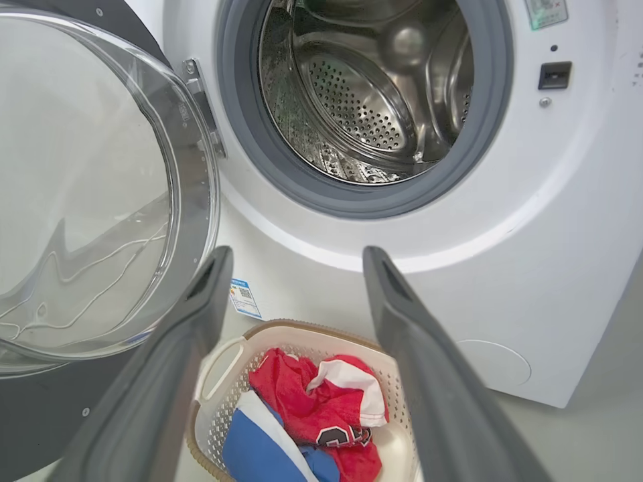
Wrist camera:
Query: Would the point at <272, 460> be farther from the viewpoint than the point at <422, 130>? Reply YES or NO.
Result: NO.
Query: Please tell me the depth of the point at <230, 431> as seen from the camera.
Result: 447 millimetres.
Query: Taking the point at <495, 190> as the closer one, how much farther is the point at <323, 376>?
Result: 156 millimetres.
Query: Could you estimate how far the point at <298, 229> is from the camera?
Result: 526 millimetres.
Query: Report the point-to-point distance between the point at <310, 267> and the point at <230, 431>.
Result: 265 millimetres.
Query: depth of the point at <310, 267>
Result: 541 millimetres.
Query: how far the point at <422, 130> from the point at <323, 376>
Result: 553 millimetres.
